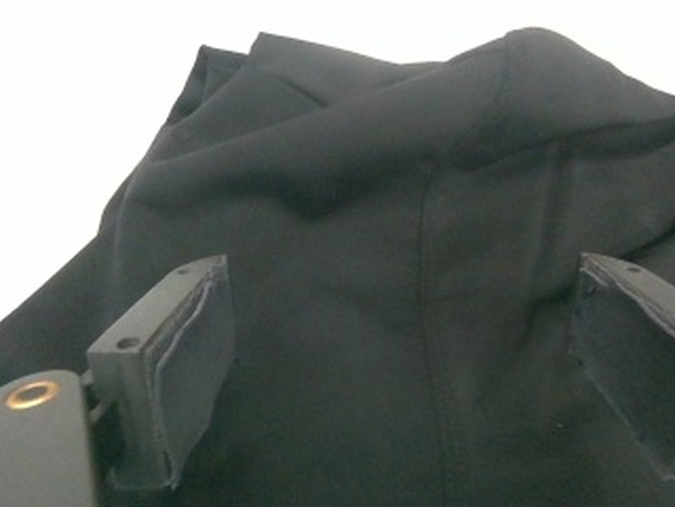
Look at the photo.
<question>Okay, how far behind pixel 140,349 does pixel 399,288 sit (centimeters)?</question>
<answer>12.8 cm</answer>
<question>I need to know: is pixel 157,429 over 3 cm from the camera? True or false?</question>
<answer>true</answer>
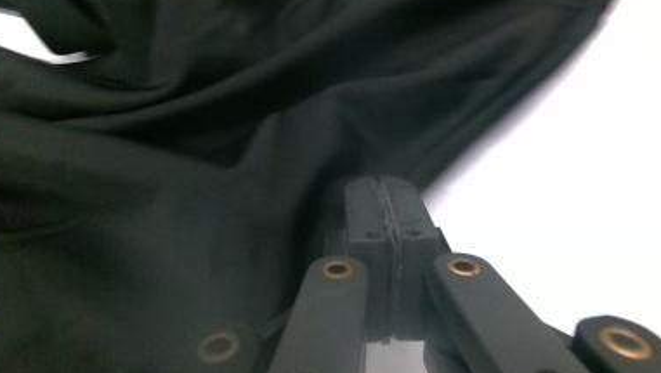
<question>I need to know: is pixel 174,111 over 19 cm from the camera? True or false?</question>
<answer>false</answer>
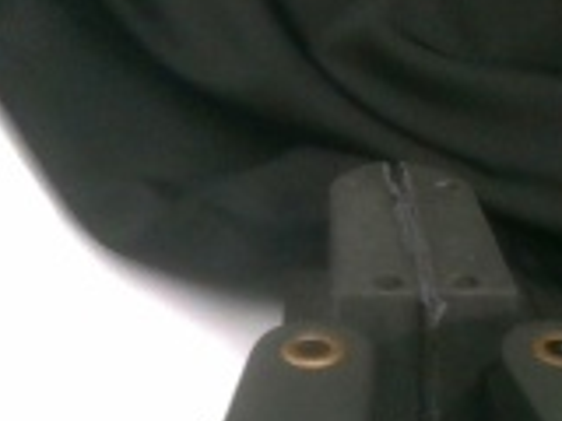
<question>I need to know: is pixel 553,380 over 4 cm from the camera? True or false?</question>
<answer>true</answer>
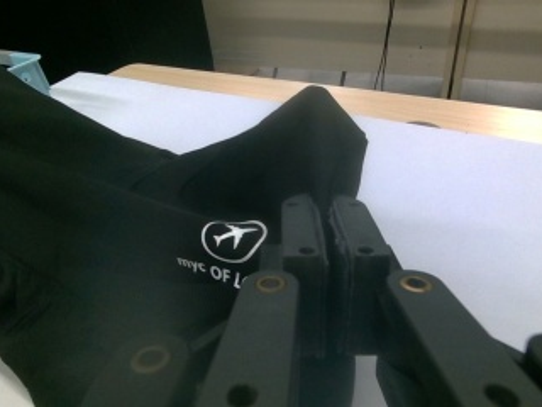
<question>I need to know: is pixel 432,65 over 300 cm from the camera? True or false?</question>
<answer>false</answer>
